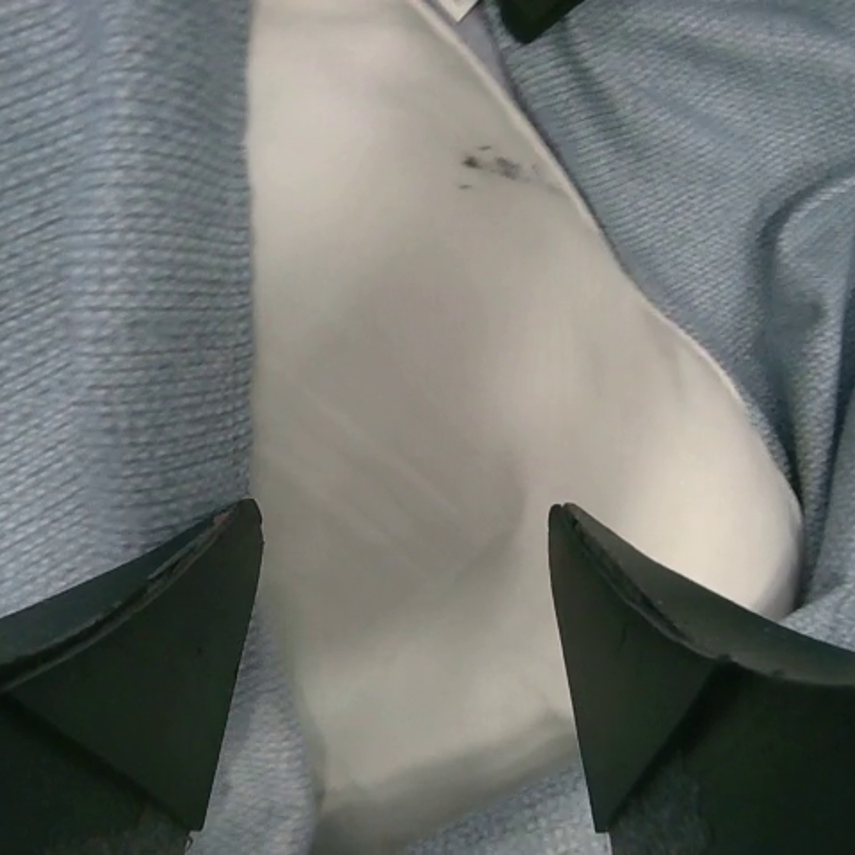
Query: On screen, relative to the pillow at <435, 446>, is the pillowcase up or down?
Result: Up.
Query: In the picture, would the pillow at <435, 446> be moved right or left to get to the pillowcase?
Result: Left.
